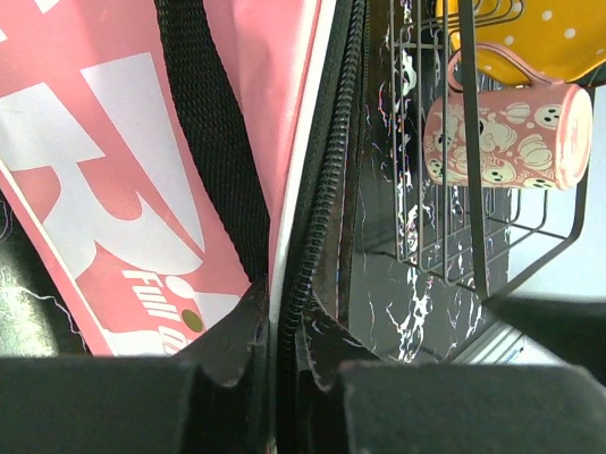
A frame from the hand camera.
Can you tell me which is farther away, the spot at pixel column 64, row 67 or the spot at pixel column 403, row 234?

As for the spot at pixel column 64, row 67 and the spot at pixel column 403, row 234, the farther away is the spot at pixel column 403, row 234.

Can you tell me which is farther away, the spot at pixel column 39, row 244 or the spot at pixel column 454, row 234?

As for the spot at pixel column 39, row 244 and the spot at pixel column 454, row 234, the farther away is the spot at pixel column 454, row 234.

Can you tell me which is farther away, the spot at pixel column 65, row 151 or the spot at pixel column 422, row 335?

As for the spot at pixel column 65, row 151 and the spot at pixel column 422, row 335, the farther away is the spot at pixel column 422, row 335.

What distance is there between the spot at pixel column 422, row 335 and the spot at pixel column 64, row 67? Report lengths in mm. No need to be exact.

distance from the spot at pixel column 422, row 335 to the spot at pixel column 64, row 67 is roughly 459 millimeters

